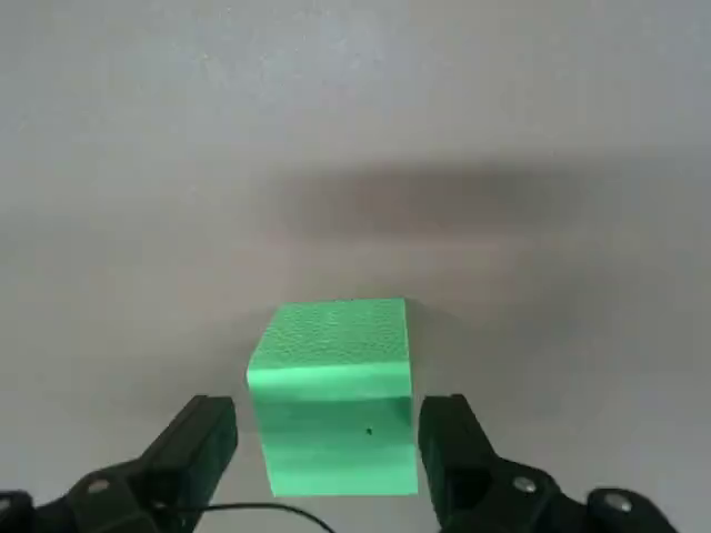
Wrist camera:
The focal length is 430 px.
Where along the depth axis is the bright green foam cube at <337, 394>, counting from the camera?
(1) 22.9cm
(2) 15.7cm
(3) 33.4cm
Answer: (2)
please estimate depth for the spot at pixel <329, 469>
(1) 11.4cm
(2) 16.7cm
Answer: (2)
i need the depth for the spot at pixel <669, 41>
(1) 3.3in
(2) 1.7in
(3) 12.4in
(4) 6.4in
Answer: (4)
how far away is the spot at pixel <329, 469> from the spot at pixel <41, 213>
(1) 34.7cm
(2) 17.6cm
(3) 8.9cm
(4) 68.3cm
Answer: (2)
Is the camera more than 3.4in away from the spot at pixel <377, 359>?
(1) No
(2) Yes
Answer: (2)
